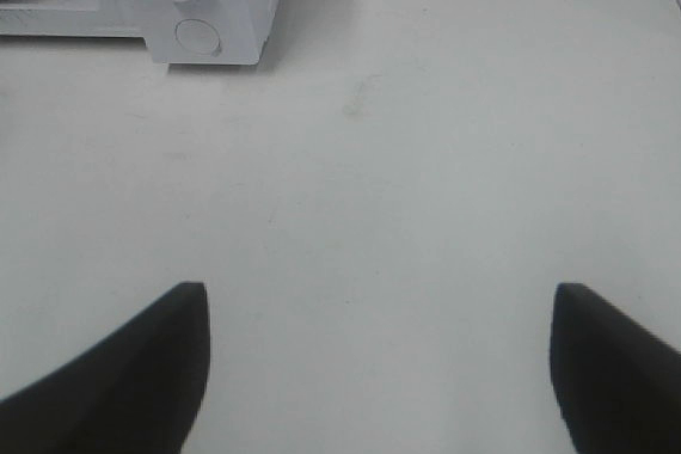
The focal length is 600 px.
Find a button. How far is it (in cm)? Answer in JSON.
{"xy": [197, 36], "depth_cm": 49.4}
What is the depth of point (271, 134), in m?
0.483
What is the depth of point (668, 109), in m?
0.498
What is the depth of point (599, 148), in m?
0.468
